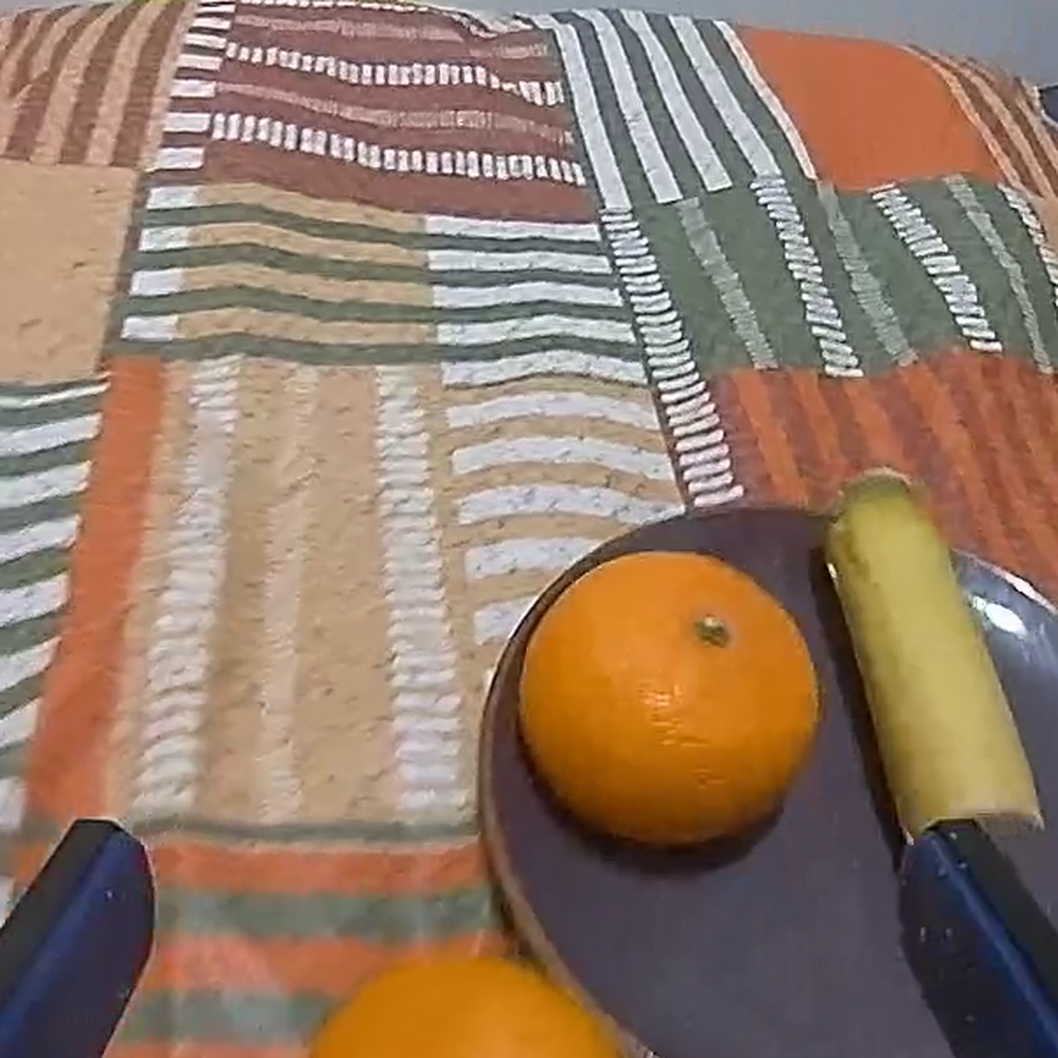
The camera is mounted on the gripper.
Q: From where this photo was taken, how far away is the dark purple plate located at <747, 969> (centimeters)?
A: It's 22.8 cm away.
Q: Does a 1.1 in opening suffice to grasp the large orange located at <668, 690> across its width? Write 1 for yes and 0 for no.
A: 0
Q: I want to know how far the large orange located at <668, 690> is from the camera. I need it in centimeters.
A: That's 22.1 cm.
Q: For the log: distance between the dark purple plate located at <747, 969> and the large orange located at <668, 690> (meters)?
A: ~0.069 m
